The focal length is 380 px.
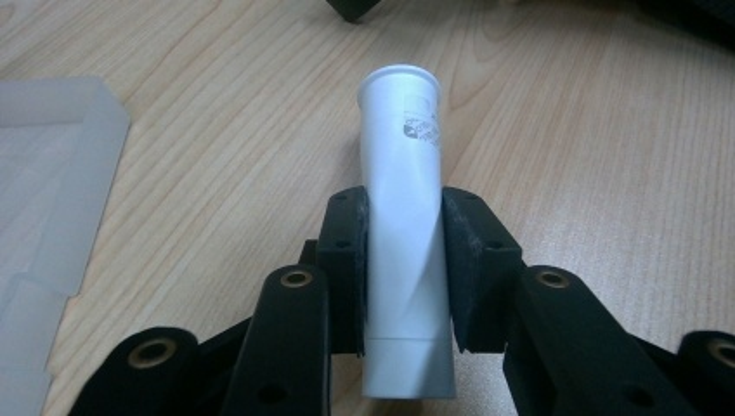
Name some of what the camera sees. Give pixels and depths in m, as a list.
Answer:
- wooden bench (562,130): 0.142 m
- white tube (403,215): 0.085 m

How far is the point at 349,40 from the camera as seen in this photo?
0.553ft

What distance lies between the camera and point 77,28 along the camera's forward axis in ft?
0.583

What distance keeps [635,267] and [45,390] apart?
0.174 metres

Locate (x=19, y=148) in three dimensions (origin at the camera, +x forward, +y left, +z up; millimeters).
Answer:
(143, 133, 23)

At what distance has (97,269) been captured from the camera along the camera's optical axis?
11.9 centimetres

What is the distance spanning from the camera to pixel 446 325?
3.00 inches

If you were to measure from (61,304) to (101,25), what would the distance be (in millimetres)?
139

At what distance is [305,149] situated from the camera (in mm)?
140

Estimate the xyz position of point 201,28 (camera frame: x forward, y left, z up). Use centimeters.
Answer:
(17.6, 7.8, 8.5)

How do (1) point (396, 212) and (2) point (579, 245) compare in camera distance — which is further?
(2) point (579, 245)

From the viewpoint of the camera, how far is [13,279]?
9.6 centimetres

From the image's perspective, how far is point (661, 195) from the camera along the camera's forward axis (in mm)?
128

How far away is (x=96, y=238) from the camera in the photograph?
12.4 centimetres

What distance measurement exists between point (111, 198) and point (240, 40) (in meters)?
0.089

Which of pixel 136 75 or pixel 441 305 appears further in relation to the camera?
pixel 136 75

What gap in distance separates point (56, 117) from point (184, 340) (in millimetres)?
138

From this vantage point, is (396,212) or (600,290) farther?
(600,290)
